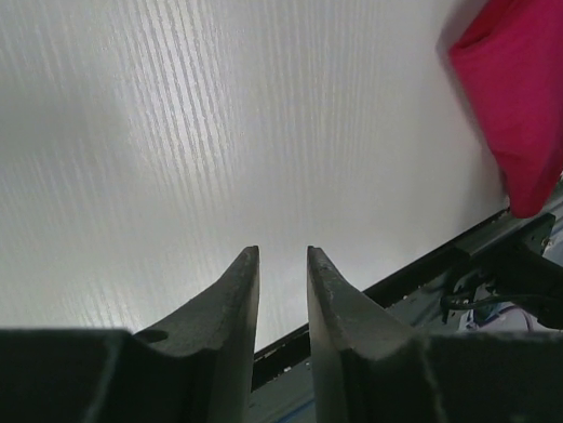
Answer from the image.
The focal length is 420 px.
[INFO] dist the surface at (283, 71) to the surface at (557, 238): 52.8 cm
[INFO] depth at the surface at (283, 71): 21.7 cm
[INFO] camera depth of the surface at (161, 175): 20.4 cm
[INFO] distance camera to the surface at (479, 227): 44.1 cm
